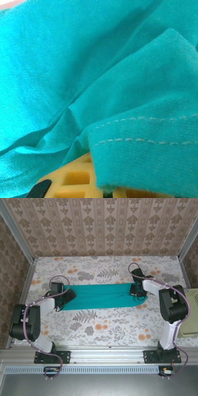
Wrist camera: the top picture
Which is farther away in this picture, the t-shirt located at (54, 74) or point (138, 151)?
=> the t-shirt located at (54, 74)
Based on this photo, what's the distance between point (138, 151) and the t-shirt located at (54, 74)? No need to be exact. Spell it out.
=> seven centimetres
How far from point (9, 85) is point (67, 60)? No need to be exact. Spell it out.
=> four centimetres
What's the distance to point (53, 23) from the camera position? No need to be exact. Spell it out.
=> nine centimetres
